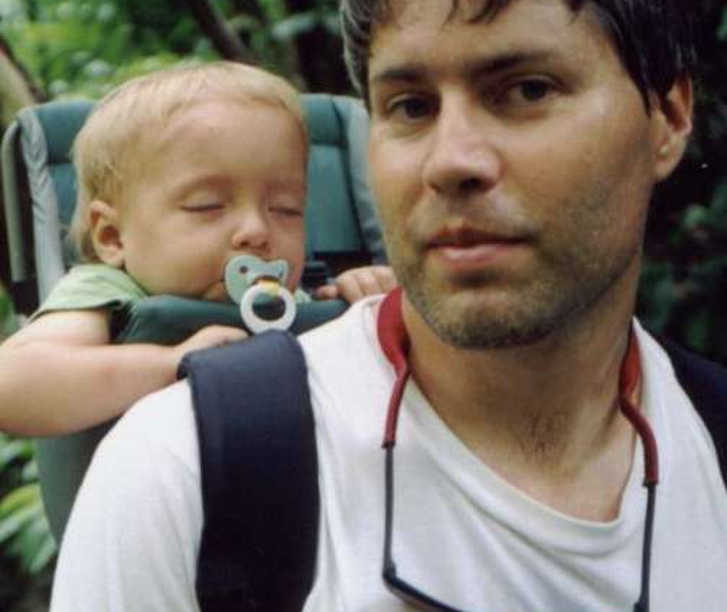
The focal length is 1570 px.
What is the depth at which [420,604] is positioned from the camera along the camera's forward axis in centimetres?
143

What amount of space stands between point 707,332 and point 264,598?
6.14ft

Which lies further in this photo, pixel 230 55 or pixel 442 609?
pixel 230 55

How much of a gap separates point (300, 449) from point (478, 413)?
0.23 meters

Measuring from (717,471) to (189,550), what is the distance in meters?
0.58

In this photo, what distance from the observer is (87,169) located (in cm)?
208

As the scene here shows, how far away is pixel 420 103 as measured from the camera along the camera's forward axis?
157 centimetres

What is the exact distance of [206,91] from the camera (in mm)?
2009

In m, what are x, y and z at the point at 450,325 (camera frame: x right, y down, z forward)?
(0.09, 0.02, 1.54)

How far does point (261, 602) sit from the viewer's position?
4.59 ft

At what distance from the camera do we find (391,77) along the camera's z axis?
1563 millimetres

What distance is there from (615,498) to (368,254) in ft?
2.74

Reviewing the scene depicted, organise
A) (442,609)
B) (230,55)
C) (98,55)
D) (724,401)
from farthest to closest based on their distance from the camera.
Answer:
(98,55) → (230,55) → (724,401) → (442,609)

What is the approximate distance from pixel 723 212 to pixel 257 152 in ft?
4.76

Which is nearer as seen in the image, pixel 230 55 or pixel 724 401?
pixel 724 401

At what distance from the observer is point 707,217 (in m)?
3.20

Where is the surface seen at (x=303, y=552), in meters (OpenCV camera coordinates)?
(-0.05, 0.22, 1.42)

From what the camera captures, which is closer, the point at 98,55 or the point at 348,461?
the point at 348,461

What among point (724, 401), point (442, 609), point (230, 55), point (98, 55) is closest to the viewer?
point (442, 609)

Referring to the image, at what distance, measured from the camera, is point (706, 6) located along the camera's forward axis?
3417mm

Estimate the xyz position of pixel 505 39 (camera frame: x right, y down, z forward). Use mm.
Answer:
(138, -259, 1521)

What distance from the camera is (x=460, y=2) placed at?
60.4 inches

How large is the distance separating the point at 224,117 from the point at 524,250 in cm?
58
